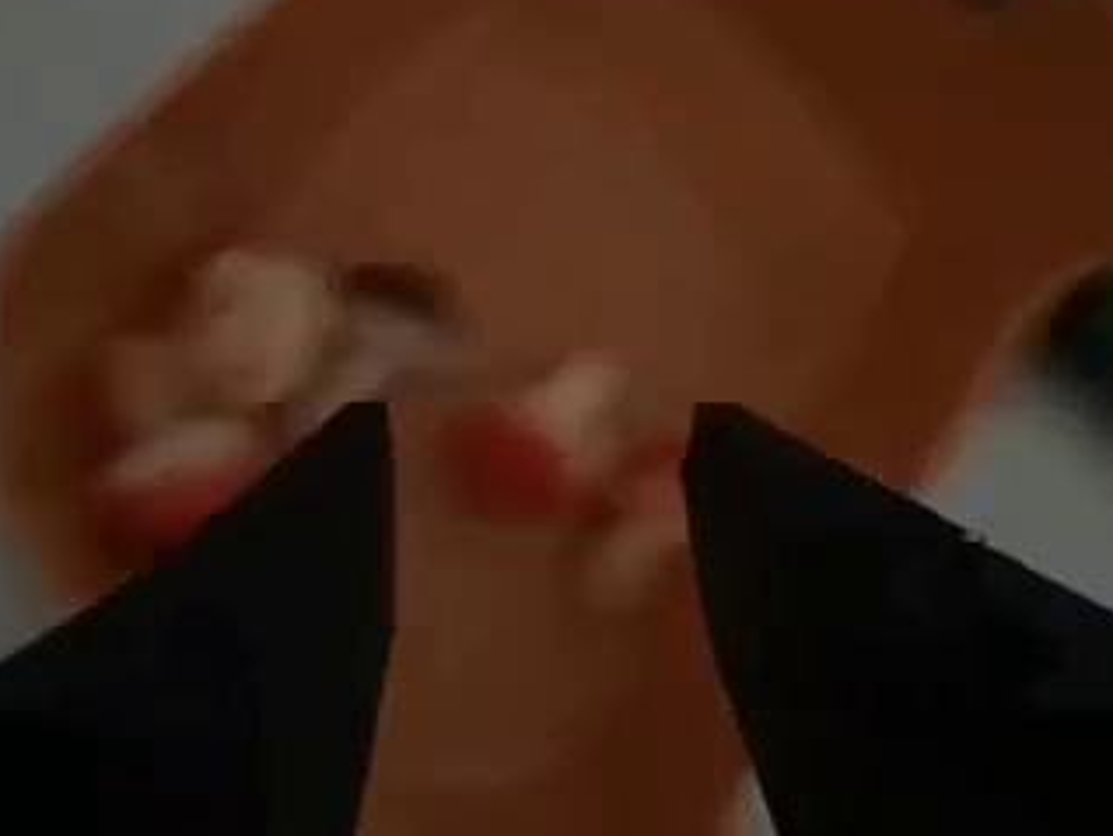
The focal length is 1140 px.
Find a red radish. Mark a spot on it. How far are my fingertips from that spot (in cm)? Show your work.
Where the fingertips would meet: pixel (553, 449), depth ≈ 10.9 cm
Red radish: pixel (530, 445), depth ≈ 21.6 cm
Forward = object depth − fingertip depth = 21.6 − 10.9 = 10.7 cm
Right of the fingertips ≈ 0.6 cm
Down from the fingertips ≈ 1.8 cm
Total distance = √(forward² + right² + down²) = √(10.7² + 0.6² + 1.8²) = 10.9 cm
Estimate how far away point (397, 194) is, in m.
0.238
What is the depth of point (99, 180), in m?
0.142
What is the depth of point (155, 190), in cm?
16.2
